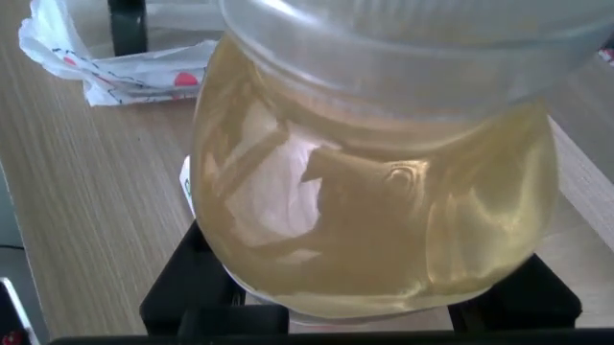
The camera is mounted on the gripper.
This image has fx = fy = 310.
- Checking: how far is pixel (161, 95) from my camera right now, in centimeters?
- 38.5 centimeters from the camera.
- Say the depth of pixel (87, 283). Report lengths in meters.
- Looks like 0.284 meters.
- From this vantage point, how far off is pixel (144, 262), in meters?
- Somewhere near 0.311 meters.
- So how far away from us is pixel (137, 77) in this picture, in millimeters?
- That's 354 millimeters.
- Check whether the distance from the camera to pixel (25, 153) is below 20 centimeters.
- No.
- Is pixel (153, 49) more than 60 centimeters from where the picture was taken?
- No.
